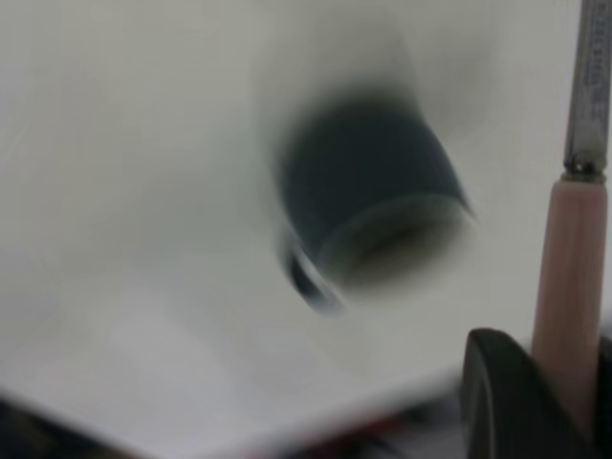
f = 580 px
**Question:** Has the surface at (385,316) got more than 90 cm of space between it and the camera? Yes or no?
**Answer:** No

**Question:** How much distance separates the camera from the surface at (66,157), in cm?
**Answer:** Approximately 31.3 cm

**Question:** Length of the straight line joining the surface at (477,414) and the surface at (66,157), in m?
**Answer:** Approximately 0.265 m

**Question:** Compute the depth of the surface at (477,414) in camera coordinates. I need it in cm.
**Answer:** Approximately 11.9 cm

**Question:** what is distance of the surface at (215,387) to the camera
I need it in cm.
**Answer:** Approximately 56.8 cm

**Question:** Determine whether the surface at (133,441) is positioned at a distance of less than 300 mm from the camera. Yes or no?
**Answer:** No

